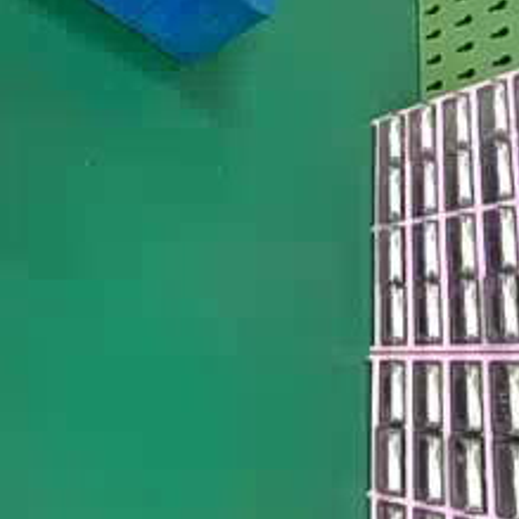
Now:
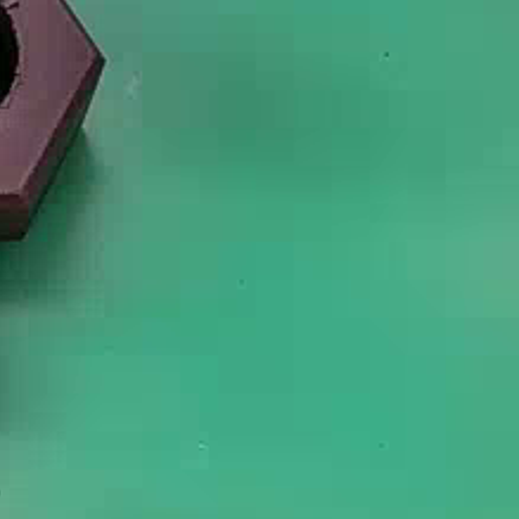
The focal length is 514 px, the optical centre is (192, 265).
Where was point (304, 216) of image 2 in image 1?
[30, 270]
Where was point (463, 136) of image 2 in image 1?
[141, 216]
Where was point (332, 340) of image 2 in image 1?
[46, 346]
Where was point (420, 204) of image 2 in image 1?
[109, 261]
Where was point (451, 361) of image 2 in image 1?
[124, 357]
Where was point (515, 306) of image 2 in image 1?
[168, 322]
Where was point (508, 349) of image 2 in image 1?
[161, 348]
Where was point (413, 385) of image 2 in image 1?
[98, 372]
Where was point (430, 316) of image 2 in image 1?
[111, 330]
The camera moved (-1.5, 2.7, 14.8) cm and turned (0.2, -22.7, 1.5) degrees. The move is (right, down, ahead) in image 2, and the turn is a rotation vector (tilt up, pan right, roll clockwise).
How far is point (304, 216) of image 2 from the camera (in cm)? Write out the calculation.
In image 1: (30, 270)
Lens distortion: small
Without the rotation = (30, 270) rotated by (-0.2, 22.7, -1.5) degrees = (239, 273)
Disparity in x = 239 − 304 = -65 px
Pixels from centre = 239 − 192 = 47 px
Depth = (focal length × move right − pixels from centre × move ahead) ÷ disparity = (514 × (-1.5) − 47 × 14.8) ÷ (-65) = (-771 − 695.6) ÷ (-65) = -1466.6 ÷ (-65) = 22.6 cm
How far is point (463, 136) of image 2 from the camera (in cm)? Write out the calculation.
In image 1: (141, 216)
Lens distortion: small
Without the rotation = (141, 216) rotated by (-0.2, 22.7, -1.5) degrees = (348, 215)
Disparity in x = 348 − 463 = -115 px
Pixels from centre = 348 − 192 = 156 px
Depth = (focal length × move right − pixels from centre × move ahead) ÷ disparity = (514 × (-1.5) − 156 × 14.8) ÷ (-115) = (-771 − 2308.8) ÷ (-115) = -3079.8 ÷ (-115) = 26.8 cm
